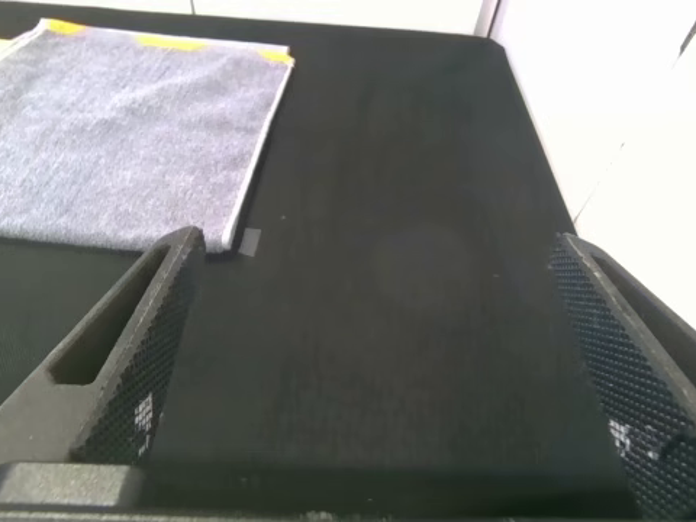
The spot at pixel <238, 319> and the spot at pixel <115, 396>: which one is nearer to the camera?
the spot at pixel <115, 396>
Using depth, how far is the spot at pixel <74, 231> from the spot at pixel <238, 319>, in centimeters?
~16.4 cm
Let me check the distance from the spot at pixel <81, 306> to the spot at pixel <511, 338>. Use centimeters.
~31.9 cm
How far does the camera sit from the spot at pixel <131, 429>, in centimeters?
~8.3 cm
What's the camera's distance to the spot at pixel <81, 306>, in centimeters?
~34.0 cm
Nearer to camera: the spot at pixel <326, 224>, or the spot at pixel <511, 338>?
the spot at pixel <511, 338>
